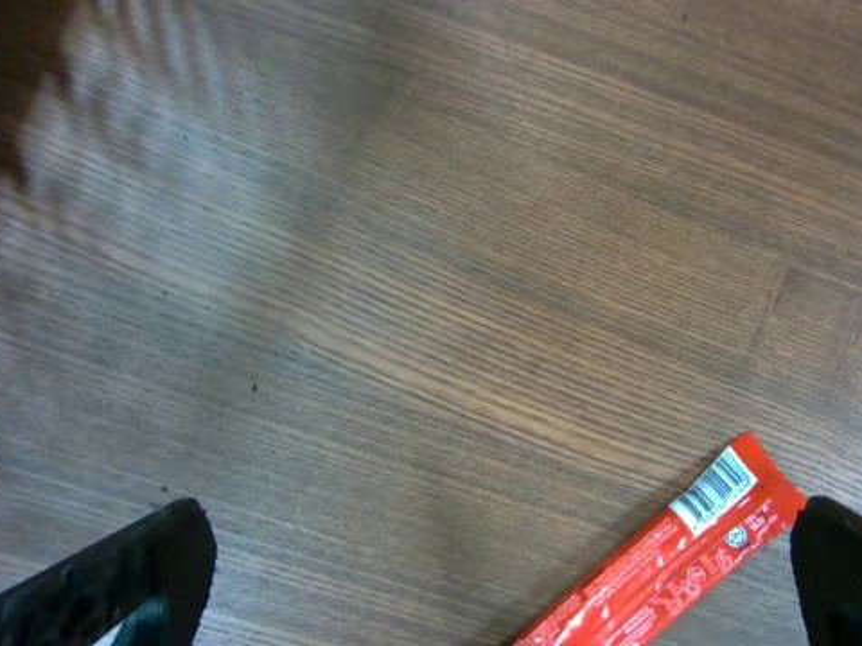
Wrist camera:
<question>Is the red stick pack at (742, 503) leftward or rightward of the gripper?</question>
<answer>right</answer>
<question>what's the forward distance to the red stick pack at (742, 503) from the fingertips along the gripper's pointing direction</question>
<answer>9.0 cm</answer>
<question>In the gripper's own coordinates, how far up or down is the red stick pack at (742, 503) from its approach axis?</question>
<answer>7.9 cm down</answer>
